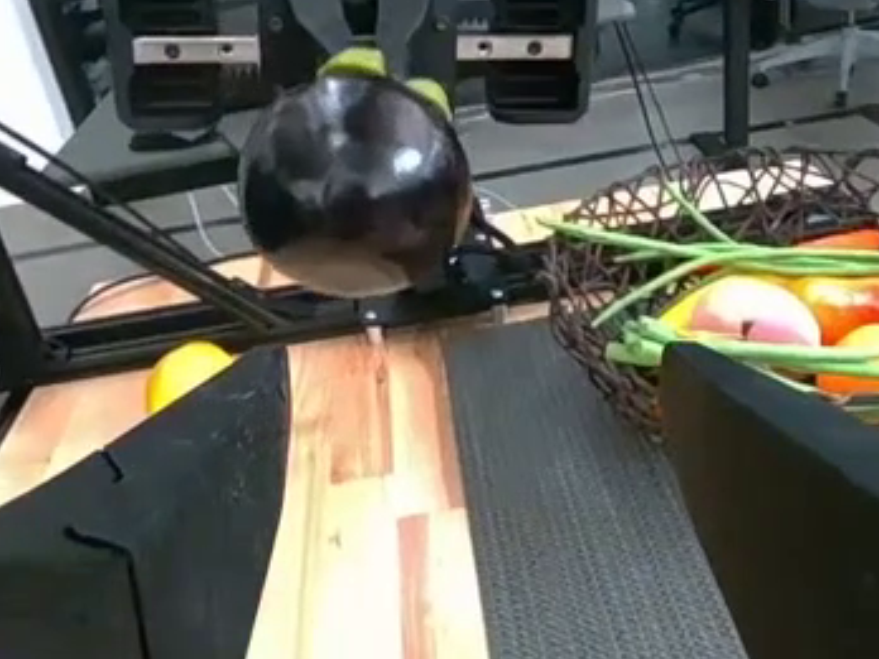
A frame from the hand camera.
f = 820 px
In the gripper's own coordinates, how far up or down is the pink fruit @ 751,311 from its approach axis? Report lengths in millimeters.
Down: 163 millimeters.
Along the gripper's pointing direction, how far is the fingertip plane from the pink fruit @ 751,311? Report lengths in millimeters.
~354 millimeters.
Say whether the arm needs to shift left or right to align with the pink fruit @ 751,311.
Right.
